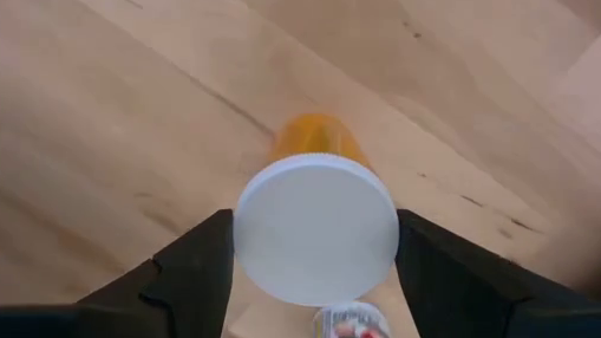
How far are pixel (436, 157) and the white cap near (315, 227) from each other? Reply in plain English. The vector from pixel (436, 157) to the white cap near (315, 227) has a length of 12.7cm.
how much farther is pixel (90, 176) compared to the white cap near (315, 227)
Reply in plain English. Pixel (90, 176) is more remote from the camera than the white cap near (315, 227) by 12.5cm.
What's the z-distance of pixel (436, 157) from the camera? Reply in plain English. Pixel (436, 157) is at a depth of 20.6cm.
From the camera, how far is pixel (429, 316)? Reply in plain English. The distance between the camera and pixel (429, 316) comes out to 8.6cm.
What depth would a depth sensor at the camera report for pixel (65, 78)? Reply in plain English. Pixel (65, 78) has a depth from the camera of 20.4cm.
